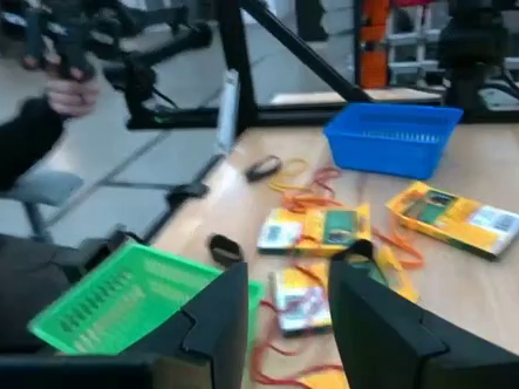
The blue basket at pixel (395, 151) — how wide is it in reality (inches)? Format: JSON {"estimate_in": 6}
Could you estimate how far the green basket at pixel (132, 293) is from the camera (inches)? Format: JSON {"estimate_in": 14}
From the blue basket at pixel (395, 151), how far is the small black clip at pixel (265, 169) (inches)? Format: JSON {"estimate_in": 7}
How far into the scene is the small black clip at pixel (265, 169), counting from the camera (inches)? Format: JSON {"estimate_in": 22}
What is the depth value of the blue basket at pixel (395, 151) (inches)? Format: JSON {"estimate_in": 18}
